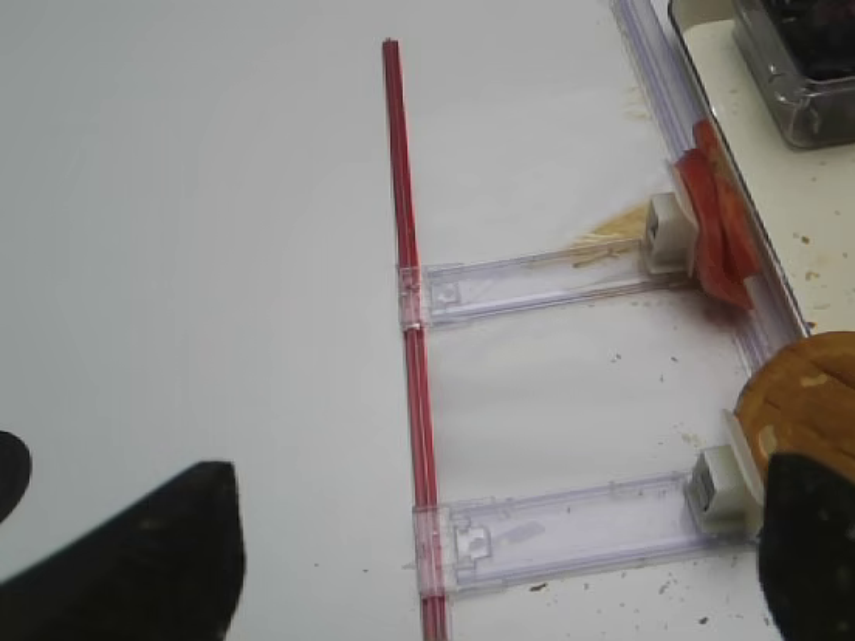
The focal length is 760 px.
Estimate how much forward motion is left before the fingertips draw even with the red strip at (418, 387). Report lengths in mm. Leave out the unit.

197

